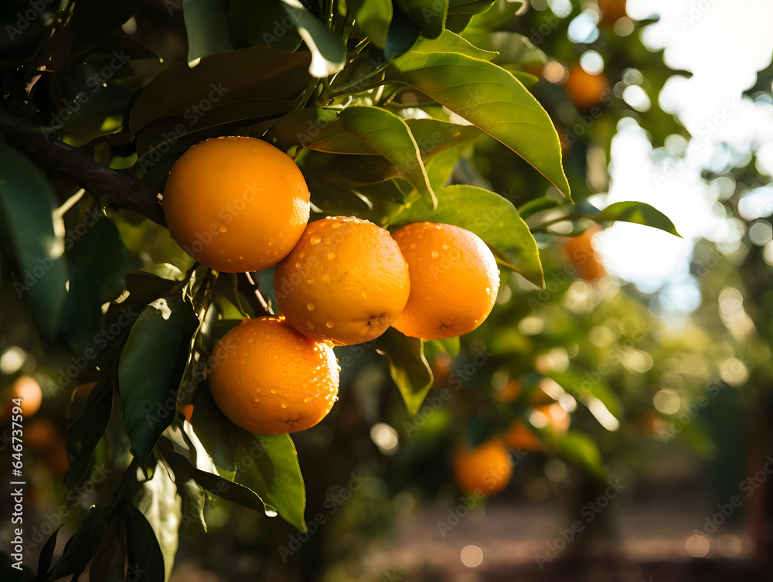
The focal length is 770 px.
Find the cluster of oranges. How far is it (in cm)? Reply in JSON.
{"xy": [314, 278], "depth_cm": 38.2}
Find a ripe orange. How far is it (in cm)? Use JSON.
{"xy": [236, 203], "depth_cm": 36.4}
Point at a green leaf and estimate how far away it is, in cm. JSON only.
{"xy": [486, 104], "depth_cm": 38.1}
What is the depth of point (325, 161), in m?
0.42
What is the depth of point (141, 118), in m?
0.38
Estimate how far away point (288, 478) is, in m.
0.44
